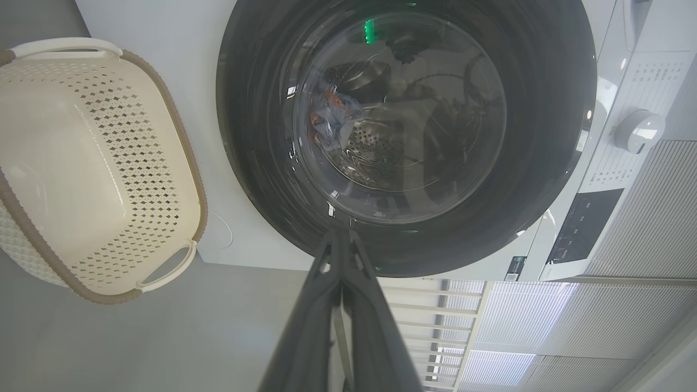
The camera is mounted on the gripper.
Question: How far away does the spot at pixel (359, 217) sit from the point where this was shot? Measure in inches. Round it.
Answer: 17in from the camera.

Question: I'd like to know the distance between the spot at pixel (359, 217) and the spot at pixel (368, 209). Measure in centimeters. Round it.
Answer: I get 2cm.

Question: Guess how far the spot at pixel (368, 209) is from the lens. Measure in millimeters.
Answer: 428mm, roughly.

